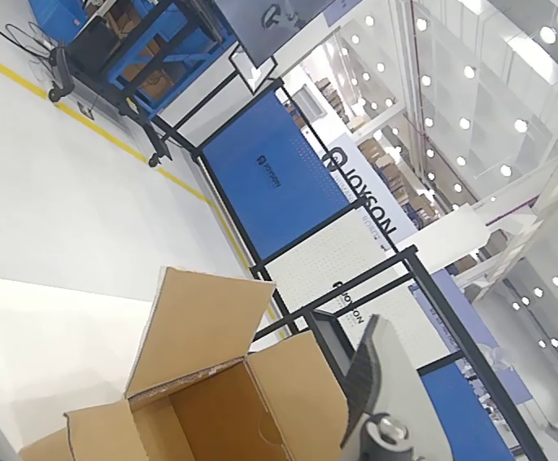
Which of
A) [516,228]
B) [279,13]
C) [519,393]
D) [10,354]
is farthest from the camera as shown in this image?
[516,228]

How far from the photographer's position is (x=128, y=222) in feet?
7.272

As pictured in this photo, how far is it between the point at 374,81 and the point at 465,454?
524.3cm

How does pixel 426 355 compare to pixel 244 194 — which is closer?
pixel 426 355

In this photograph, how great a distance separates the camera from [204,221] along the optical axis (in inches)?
134.36

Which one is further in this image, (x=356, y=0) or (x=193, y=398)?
(x=356, y=0)

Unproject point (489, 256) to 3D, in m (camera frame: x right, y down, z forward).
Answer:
(3.033, 0.422, 6.505)

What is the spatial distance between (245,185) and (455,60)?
3.651 meters

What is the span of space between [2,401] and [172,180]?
3098 millimetres

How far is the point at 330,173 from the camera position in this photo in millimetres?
3633

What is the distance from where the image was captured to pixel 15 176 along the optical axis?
5.182 feet

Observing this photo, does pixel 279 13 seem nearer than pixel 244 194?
Yes

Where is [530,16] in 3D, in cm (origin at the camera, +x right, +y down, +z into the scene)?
(263.1, -223.6, 505.2)

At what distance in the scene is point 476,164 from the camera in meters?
6.699

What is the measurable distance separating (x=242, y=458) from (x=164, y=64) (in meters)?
3.295

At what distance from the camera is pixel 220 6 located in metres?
2.726

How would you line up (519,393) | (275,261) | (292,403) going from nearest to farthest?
(292,403), (275,261), (519,393)

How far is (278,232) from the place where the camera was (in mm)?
3675

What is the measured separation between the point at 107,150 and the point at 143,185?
33.9cm

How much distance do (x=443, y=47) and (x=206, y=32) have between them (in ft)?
13.313

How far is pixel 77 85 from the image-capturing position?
271.6cm

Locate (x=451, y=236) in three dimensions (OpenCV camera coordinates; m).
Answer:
(2.057, 0.104, 5.381)

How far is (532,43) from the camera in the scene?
5256 mm
